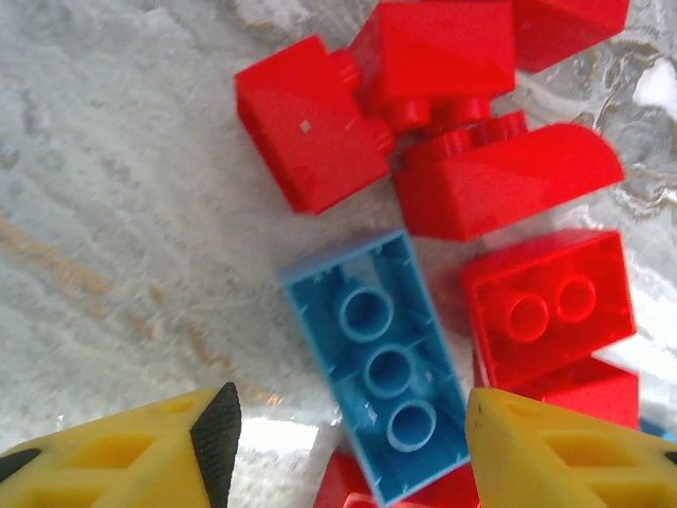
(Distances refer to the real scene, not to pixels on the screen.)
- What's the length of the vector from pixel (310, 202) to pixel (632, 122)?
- 12.3 centimeters
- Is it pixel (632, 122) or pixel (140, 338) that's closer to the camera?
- pixel (140, 338)
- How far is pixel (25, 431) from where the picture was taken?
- 10.4 centimeters
